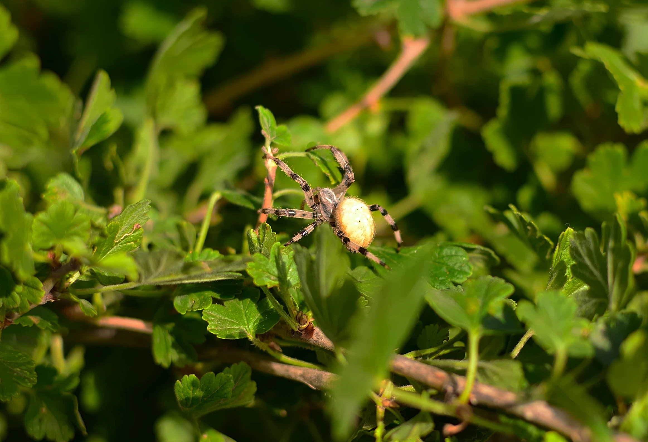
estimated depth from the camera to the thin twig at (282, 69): 22 cm
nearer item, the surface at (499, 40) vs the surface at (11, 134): The surface at (11, 134)
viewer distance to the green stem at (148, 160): 17 cm
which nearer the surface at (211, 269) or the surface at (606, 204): The surface at (211, 269)
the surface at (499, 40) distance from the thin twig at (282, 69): 7 cm
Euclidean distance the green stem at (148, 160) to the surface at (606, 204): 12 cm
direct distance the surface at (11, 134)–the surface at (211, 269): 8 cm
